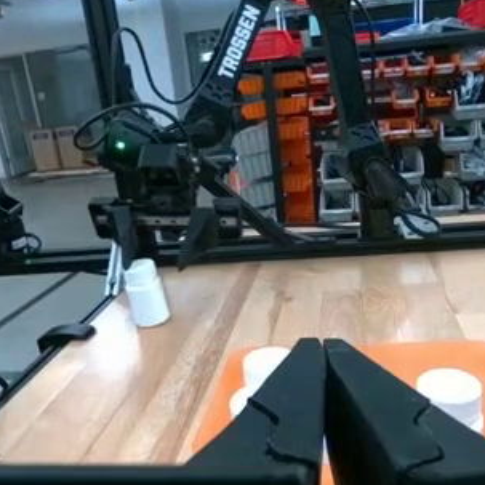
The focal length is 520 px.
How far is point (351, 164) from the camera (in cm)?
72.2
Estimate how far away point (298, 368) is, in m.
0.09
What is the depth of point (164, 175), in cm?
59.8
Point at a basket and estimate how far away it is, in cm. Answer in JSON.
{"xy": [484, 10], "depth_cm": 226.8}
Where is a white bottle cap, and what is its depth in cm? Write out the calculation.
Location: (452, 388)
Edges: (424, 374), (481, 407)
Apparent size = √((481 - 424)² + (407 - 374)²) = 66 px
True size ≈ 3.7 cm
Depth = focal length × true size / apparent size = 520 × 3.7 / 66 = 29.2 cm
